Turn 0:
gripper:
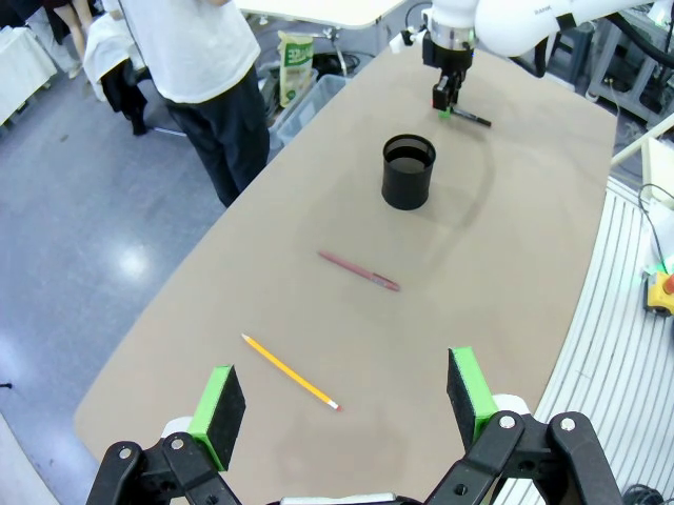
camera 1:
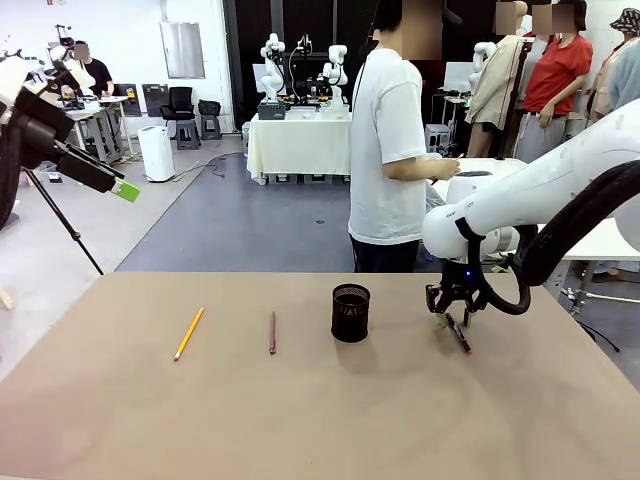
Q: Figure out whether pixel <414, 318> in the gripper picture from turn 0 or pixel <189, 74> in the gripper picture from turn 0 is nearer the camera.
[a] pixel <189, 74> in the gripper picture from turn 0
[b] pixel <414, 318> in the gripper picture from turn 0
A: [b]
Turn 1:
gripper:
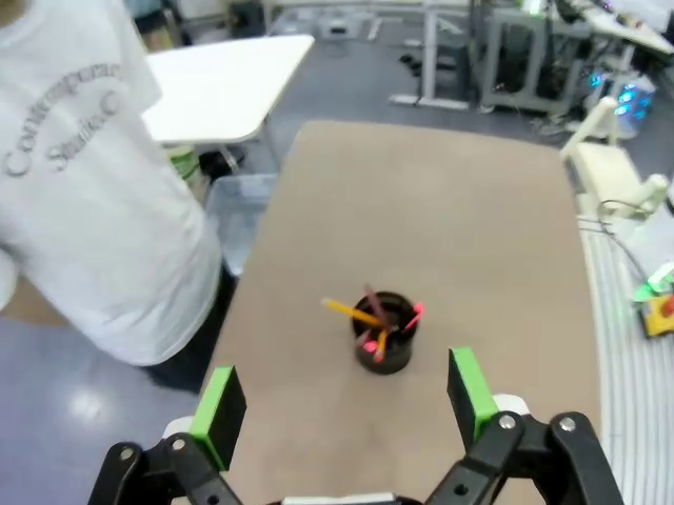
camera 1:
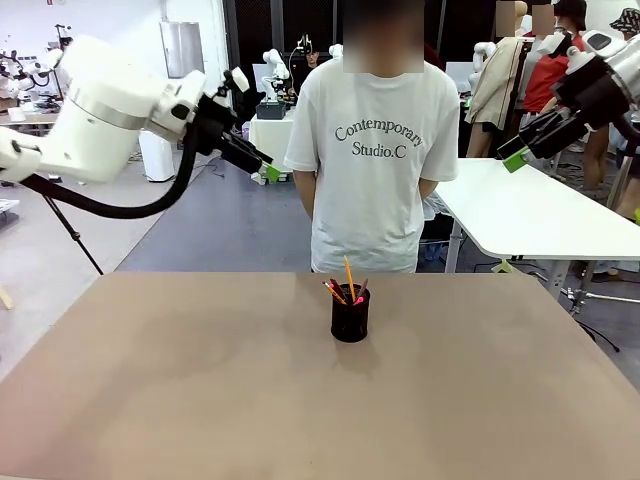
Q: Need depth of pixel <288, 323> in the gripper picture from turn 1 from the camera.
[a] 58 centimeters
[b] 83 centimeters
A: [a]
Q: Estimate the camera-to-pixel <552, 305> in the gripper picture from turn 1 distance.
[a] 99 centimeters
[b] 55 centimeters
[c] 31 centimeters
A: [b]
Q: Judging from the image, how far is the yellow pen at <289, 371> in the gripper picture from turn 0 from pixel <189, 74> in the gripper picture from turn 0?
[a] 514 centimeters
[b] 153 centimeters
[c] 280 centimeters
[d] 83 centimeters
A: [d]
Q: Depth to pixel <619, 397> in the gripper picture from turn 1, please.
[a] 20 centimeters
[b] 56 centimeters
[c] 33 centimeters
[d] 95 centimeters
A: [b]
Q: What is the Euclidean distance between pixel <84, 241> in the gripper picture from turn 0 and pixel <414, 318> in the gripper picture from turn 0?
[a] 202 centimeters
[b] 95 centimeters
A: [a]
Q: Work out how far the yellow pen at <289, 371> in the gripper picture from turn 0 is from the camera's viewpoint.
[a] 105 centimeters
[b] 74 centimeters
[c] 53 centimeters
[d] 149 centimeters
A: [c]
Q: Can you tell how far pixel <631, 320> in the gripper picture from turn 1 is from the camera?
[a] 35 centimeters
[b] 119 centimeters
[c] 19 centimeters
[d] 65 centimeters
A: [d]
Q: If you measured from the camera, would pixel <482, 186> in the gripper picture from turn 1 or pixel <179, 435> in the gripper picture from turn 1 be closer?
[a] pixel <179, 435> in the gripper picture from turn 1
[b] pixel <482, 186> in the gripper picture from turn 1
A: [a]
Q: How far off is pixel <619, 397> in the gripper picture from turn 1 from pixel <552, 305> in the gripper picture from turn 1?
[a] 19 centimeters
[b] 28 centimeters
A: [b]
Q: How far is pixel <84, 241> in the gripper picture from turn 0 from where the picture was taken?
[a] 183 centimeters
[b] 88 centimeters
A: [a]
